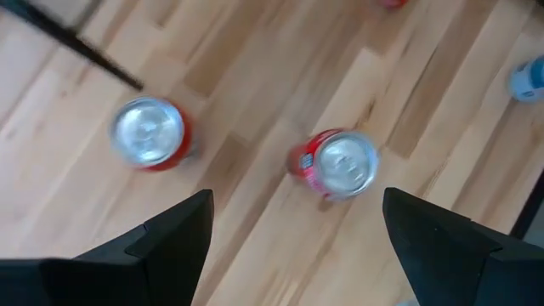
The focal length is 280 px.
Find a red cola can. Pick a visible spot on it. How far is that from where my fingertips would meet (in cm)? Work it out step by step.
Where the fingertips would meet: pixel (299, 203), depth ≈ 11.0 cm
Red cola can: pixel (333, 161), depth ≈ 23.4 cm
Forward = object depth - fingertip depth = 23.4 - 11.0 = 12.4 cm
Right of the fingertips ≈ 4.0 cm
Down from the fingertips ≈ -1.3 cm
Distance = √(forward² + right² + down²) = √(12.4² + 4.0² + (-1.3)²) = 13.1 cm
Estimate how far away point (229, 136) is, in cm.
34.5
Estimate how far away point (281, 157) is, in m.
0.353
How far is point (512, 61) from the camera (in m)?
0.395
